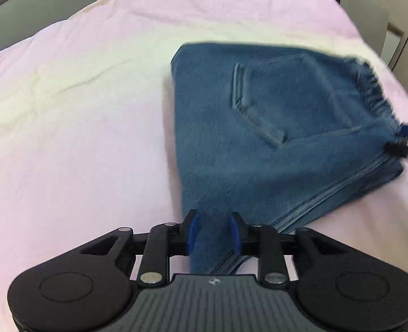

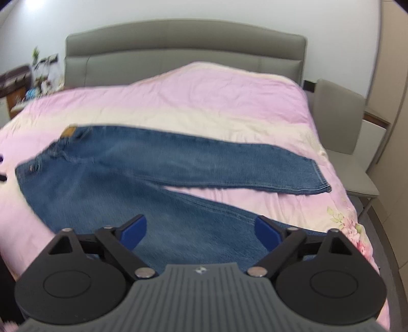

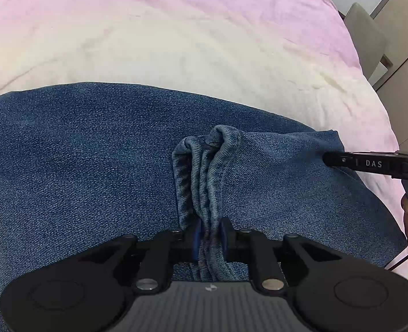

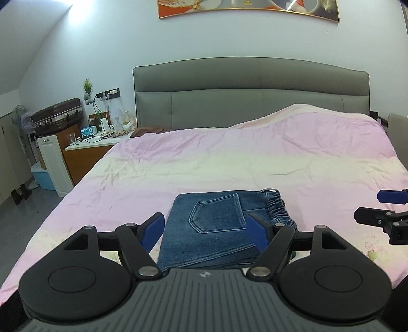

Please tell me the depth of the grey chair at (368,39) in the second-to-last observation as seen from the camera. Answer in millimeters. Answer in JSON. {"answer_mm": 638}
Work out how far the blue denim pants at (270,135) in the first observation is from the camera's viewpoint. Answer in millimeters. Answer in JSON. {"answer_mm": 199}
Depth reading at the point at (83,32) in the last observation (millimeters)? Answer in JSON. {"answer_mm": 1217}
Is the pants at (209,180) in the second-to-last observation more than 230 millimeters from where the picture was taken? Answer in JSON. {"answer": false}
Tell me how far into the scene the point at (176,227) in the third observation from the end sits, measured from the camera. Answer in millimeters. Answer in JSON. {"answer_mm": 356}
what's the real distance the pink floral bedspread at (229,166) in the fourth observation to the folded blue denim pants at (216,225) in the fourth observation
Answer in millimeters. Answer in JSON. {"answer_mm": 337}
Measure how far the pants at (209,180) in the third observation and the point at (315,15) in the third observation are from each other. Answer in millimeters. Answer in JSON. {"answer_mm": 631}
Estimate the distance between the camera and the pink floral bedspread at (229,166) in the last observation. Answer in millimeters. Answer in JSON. {"answer_mm": 759}
